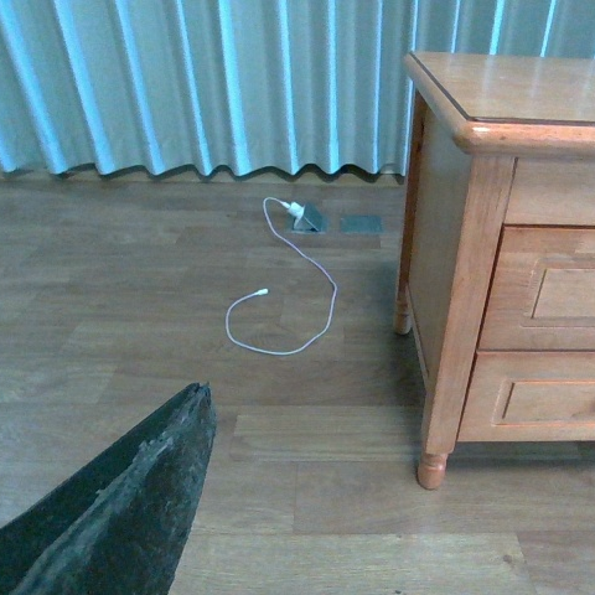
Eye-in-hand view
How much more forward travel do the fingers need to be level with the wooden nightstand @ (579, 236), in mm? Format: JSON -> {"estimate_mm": 356}
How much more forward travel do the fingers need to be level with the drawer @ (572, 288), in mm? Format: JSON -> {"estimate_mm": 360}
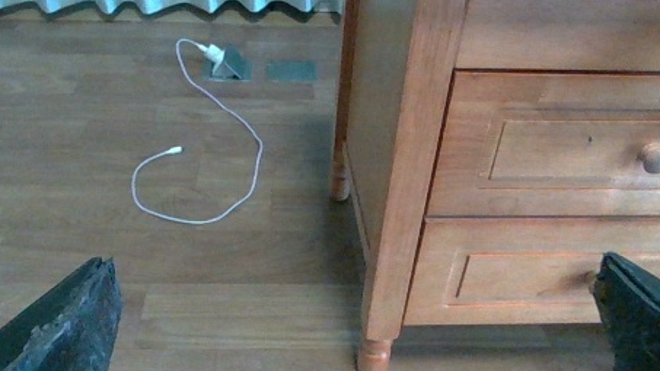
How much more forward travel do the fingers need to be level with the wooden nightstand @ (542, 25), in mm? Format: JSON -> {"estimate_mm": 347}
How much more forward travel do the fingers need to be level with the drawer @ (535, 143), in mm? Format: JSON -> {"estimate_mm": 359}
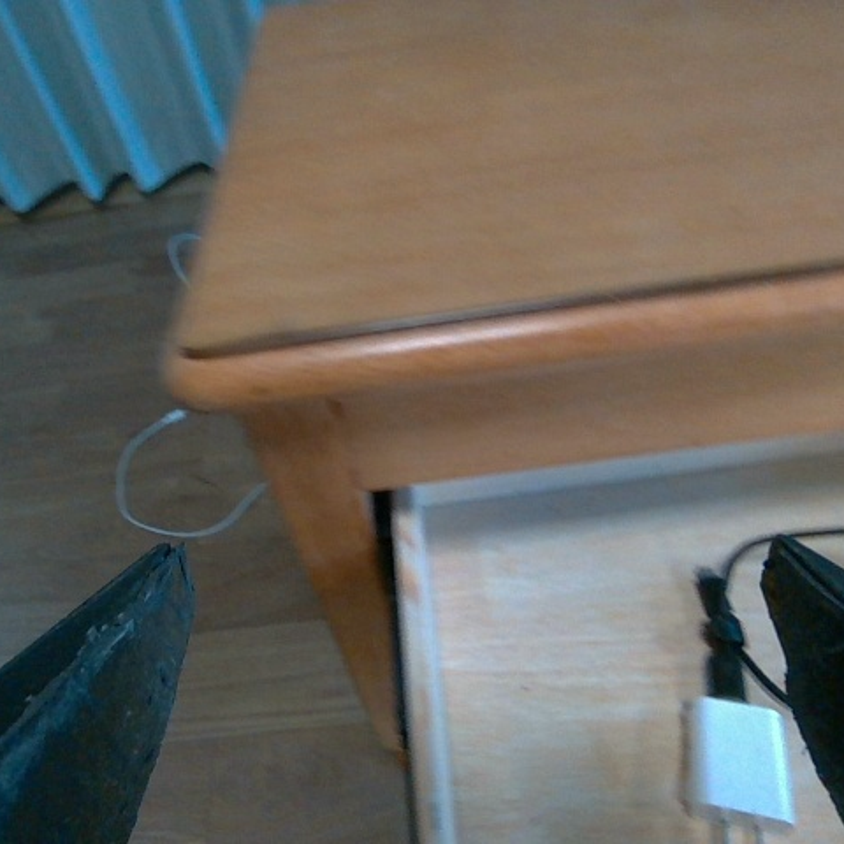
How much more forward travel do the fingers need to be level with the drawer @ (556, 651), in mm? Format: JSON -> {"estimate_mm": 186}
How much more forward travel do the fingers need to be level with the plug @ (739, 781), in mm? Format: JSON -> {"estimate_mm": 104}
